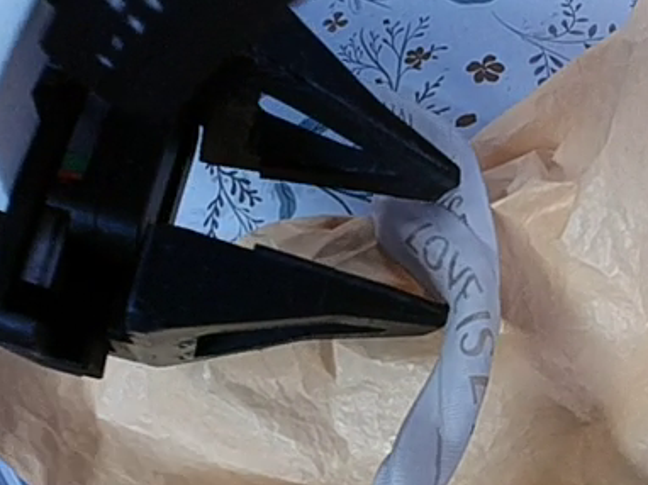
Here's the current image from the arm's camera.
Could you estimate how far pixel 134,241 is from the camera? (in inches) Looks like 4.1 inches.
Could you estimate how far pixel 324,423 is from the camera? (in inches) Looks like 6.2 inches.
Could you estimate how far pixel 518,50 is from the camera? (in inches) Looks like 9.9 inches.
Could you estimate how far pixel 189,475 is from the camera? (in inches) Looks like 6.2 inches.
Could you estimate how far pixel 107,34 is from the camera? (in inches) Looks like 2.5 inches.
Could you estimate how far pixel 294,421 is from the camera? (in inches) Looks like 6.2 inches.
